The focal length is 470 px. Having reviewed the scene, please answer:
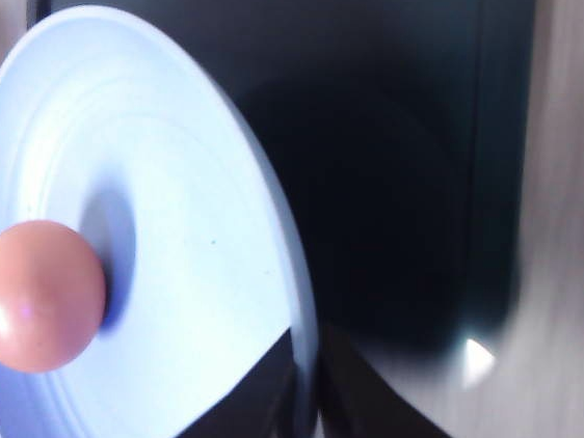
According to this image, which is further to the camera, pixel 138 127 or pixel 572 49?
pixel 138 127

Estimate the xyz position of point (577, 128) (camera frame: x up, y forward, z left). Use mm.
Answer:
(23, 119, -73)

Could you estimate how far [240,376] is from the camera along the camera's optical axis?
14.0 centimetres

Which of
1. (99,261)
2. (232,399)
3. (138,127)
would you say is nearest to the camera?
(232,399)

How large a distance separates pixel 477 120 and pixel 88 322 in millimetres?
150

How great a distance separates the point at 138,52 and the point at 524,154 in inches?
4.60

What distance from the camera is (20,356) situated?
16.4 cm

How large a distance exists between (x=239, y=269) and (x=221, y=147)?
36mm

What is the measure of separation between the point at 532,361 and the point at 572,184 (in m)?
0.05

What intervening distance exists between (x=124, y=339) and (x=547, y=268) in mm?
148

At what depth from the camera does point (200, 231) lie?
0.494ft

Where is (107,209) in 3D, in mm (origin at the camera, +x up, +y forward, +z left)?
(4, 181, 70)

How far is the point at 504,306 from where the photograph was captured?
0.13 metres

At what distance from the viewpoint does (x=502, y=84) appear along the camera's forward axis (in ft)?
0.41

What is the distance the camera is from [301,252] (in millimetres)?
99

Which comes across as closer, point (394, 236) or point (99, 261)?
point (394, 236)

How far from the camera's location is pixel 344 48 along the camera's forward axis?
152 millimetres

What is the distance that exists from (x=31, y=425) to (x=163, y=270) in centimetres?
10.1

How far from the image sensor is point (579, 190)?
0.12 metres

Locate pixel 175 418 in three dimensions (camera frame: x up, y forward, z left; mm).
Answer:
(-68, 162, 40)

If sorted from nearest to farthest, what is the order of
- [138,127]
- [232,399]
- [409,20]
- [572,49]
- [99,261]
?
[232,399], [572,49], [409,20], [138,127], [99,261]

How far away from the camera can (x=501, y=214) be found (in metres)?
0.13
